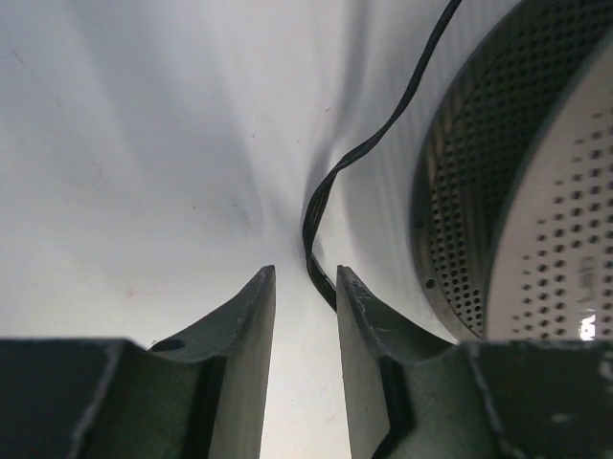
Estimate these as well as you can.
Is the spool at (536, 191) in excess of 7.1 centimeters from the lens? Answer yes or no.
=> Yes.
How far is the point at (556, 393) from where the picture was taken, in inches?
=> Roughly 1.3 inches.
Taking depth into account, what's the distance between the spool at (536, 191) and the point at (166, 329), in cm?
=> ~15.7 centimeters
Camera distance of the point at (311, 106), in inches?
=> 5.6 inches.
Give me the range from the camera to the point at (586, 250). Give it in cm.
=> I'd estimate 9.8 centimeters.
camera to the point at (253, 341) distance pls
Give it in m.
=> Estimated at 0.099 meters.
